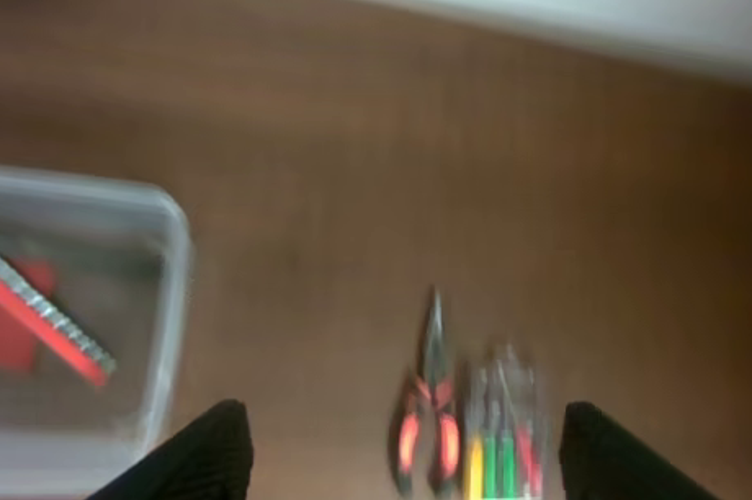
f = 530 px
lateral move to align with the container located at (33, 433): Left by 278 millimetres.
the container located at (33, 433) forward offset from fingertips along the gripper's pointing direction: 221 millimetres.
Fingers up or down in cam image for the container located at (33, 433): Down.
